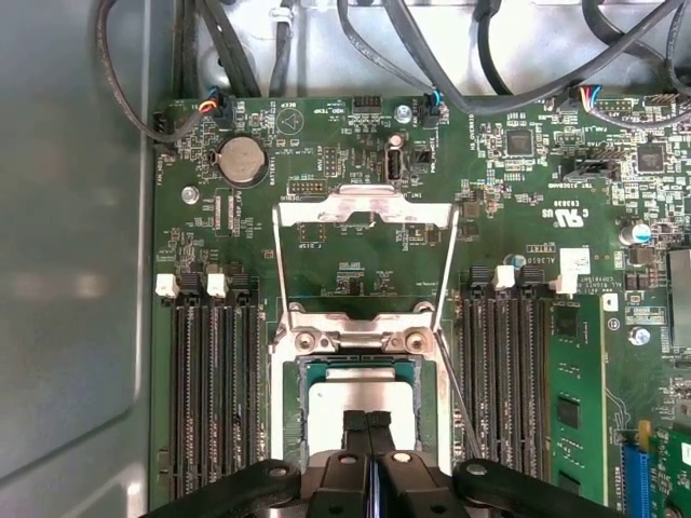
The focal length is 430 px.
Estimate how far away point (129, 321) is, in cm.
17.2
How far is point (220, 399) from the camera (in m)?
0.18
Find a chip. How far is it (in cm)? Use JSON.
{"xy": [651, 153], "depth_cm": 18.8}
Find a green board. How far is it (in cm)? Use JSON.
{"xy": [500, 166], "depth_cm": 18.9}
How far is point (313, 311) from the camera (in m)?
0.18
